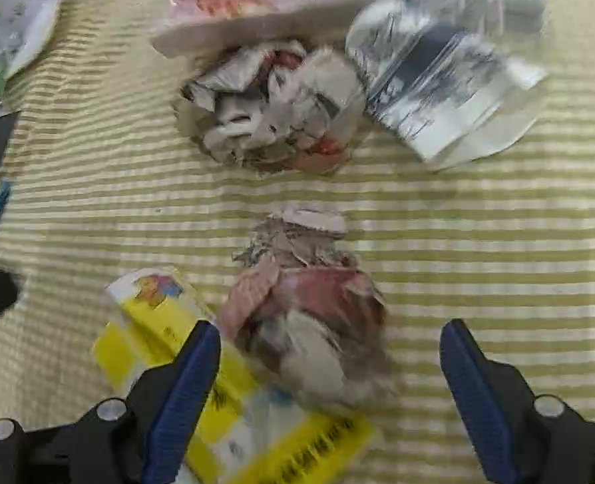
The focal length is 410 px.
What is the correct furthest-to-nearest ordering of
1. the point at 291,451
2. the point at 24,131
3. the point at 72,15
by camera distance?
the point at 72,15, the point at 24,131, the point at 291,451

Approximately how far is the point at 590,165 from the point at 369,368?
14.2 cm

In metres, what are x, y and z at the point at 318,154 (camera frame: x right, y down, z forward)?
(0.010, -0.041, 0.192)

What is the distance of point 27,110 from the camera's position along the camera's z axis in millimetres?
355

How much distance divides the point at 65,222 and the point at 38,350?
0.331ft

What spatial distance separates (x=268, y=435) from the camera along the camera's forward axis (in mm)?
155

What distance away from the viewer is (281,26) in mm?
203

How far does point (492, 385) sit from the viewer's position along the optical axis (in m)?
0.081

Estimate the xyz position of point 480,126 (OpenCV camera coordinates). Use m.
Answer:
(0.086, -0.055, 0.175)

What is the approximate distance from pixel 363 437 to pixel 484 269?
0.090 meters

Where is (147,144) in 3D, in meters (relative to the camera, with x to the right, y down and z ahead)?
(-0.108, -0.068, 0.274)

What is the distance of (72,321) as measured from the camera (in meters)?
0.250

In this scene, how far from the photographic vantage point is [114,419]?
0.074 m

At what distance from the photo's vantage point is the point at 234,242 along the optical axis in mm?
218

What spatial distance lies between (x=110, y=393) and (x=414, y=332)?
180 mm

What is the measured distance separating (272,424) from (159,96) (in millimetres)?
247

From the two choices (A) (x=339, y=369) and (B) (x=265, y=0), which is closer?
(A) (x=339, y=369)

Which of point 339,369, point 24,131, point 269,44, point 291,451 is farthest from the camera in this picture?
point 24,131

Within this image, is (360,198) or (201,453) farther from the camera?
(360,198)

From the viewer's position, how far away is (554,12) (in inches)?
7.32

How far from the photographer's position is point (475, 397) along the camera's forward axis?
84 mm

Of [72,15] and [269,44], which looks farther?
[72,15]
